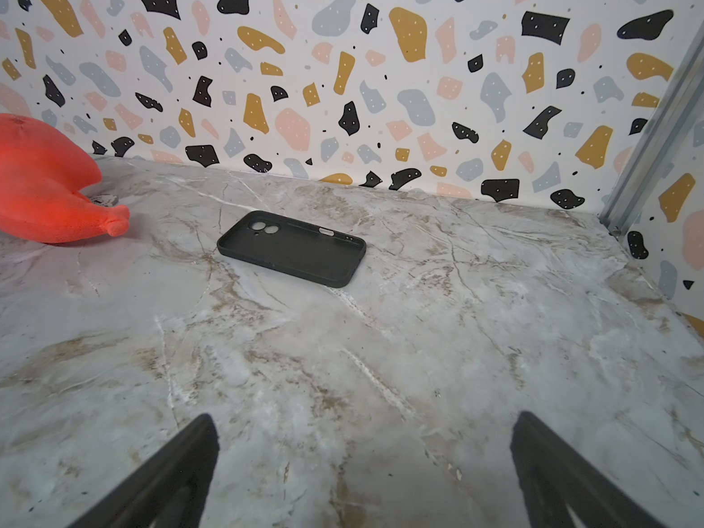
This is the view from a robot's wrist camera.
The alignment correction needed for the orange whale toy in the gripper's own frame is 332 millimeters left and 24 millimeters up.
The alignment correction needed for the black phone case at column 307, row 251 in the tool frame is 61 millimeters left and 57 millimeters down.
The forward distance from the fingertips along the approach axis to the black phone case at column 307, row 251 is 234 millimeters.
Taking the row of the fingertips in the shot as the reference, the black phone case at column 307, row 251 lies above it.
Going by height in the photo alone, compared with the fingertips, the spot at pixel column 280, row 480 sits lower.
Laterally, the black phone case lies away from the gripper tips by 61 millimeters left.
